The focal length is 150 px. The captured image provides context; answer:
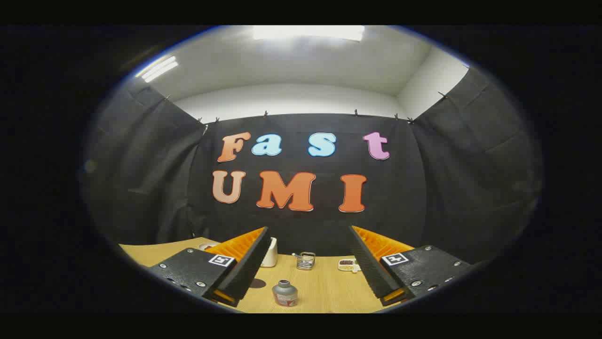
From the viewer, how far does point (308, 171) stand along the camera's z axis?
105.6 centimetres

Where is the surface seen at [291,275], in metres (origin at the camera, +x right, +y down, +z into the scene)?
(-0.071, 0.573, 0.619)

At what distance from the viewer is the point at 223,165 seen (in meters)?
1.12

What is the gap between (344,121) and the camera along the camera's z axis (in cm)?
115.8

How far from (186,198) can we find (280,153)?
0.89m

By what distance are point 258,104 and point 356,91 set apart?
57.18 inches

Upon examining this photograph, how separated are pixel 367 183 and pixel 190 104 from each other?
285.3 centimetres

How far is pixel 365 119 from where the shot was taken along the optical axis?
3.783 feet

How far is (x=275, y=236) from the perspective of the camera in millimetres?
953

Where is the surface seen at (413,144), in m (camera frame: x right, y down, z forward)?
(0.905, -0.298, 1.042)

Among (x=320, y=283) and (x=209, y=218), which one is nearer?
(x=320, y=283)

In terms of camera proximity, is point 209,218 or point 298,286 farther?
point 209,218

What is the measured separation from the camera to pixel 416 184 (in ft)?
3.13

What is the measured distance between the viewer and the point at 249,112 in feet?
5.58

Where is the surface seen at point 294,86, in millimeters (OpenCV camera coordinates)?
(-163, -1480, 1875)

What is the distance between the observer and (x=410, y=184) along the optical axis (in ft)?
3.16

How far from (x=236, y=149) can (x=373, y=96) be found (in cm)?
207.9

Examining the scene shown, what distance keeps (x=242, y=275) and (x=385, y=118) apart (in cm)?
145.2

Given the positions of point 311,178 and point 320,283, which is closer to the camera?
point 320,283

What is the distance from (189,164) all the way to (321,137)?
3.722ft

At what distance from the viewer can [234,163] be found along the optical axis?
111.8 centimetres
